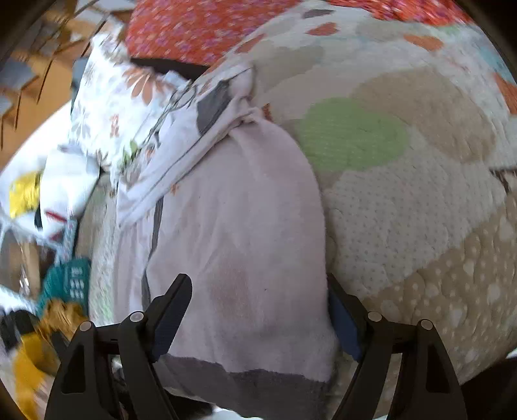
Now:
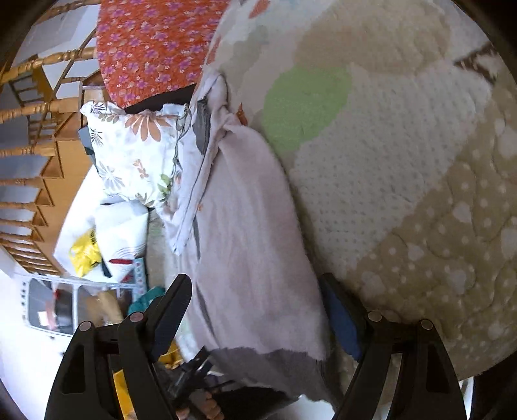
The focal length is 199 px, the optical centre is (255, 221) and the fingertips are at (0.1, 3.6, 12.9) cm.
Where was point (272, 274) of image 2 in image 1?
[288, 291]
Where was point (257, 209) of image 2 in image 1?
[279, 214]
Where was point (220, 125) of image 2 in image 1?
[241, 114]
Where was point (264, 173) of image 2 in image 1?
[296, 180]
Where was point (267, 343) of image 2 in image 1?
[245, 362]
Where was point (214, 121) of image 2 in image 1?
[233, 107]
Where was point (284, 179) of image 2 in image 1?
[319, 195]
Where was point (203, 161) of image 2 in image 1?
[199, 141]
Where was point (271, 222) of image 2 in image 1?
[296, 233]
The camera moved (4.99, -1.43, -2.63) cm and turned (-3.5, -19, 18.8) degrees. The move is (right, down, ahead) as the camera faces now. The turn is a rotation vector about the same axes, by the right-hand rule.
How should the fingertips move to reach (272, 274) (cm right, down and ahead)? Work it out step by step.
Same point in image 1: (288, 291)
Lens distortion: small
Without the rotation = (288, 291) rotated by (3.5, 19, -18.8) degrees = (383, 259)
Disparity in x = 383 - 272 = 111 px
Pixels from centre = 383 - 255 = 128 px
Depth = (focal length * move right - pixels from centre * move ahead) / disparity = (199 * 4.99 - 128 * (-2.63)) / 111 = (993.01 - (-336.64)) / 111 = 1329.65 / 111 = 12.0 cm
Right of the camera = (x - centre x) * depth / focal length = (272 - 255) * 12.0 / 199 = 1.0 cm
Down from the camera = (y - centre y) * depth / focal length = (274 - 221) * 12.0 / 199 = 3.2 cm
From the fingertips = (right, down, depth) - fingertips = (1.0, 3.2, 12.0) - (0.1, 3.6, 12.9) = (0.9, -0.4, -0.9) cm
Between the fingers? yes
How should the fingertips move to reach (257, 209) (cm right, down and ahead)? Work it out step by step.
Same point in image 1: (279, 214)
Lens distortion: small
Without the rotation = (279, 214) rotated by (3.5, 19, -18.8) degrees = (344, 181)
Disparity in x = 344 - 257 = 87 px
Pixels from centre = 344 - 255 = 89 px
Depth = (focal length * move right - pixels from centre * move ahead) / disparity = (199 * 4.99 - 89 * (-2.63)) / 87 = (993.01 - (-234.07)) / 87 = 1227.08 / 87 = 14.1 cm
Right of the camera = (x - centre x) * depth / focal length = (257 - 255) * 14.1 / 199 = 0.1 cm
Down from the camera = (y - centre y) * depth / focal length = (209 - 221) * 14.1 / 199 = -0.9 cm
From the fingertips = (right, down, depth) - fingertips = (0.1, -0.9, 14.1) - (0.1, 3.6, 12.9) = (0.0, -4.5, 1.2) cm
Between the fingers? no
